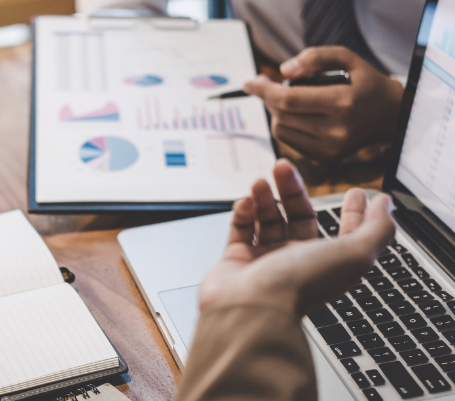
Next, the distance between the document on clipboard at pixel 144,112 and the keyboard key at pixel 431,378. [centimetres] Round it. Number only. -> 36
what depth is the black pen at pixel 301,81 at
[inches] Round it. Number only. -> 27
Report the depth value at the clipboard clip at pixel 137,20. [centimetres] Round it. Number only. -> 81
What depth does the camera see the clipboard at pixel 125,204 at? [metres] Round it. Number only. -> 0.62
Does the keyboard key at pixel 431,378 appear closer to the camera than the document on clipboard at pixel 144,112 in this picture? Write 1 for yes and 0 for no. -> 1
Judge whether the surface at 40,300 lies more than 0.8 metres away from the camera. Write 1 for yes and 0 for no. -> 0
